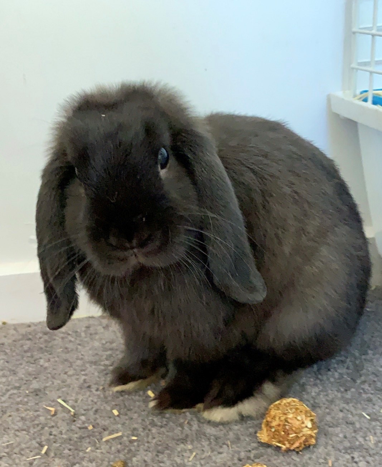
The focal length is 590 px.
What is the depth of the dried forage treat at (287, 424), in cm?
38.5
